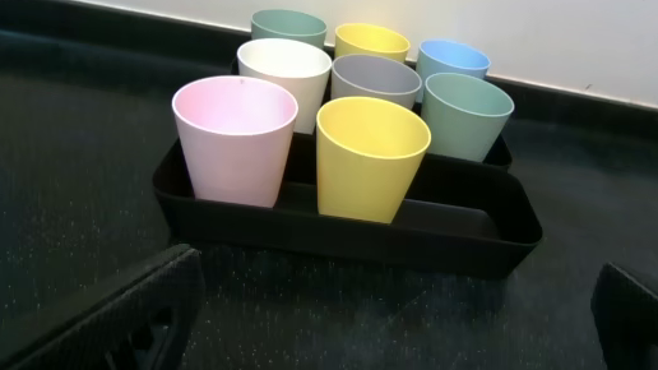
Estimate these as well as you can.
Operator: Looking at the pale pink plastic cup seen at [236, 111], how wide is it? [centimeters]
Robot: 6.6
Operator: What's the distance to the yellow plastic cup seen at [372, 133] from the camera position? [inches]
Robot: 12.2
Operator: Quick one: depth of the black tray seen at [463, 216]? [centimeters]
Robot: 35.3
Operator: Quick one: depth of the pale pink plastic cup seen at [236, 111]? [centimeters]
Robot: 29.6
